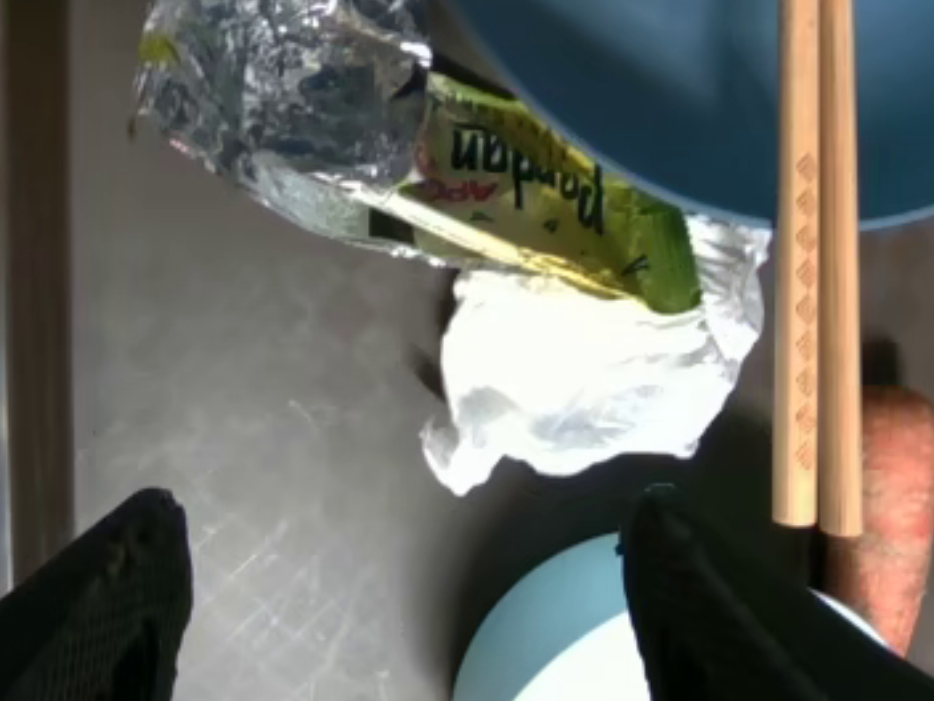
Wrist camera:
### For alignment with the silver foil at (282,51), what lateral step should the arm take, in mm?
25 mm left, more or less.

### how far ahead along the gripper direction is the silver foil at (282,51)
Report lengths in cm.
11.4 cm along the approach axis.

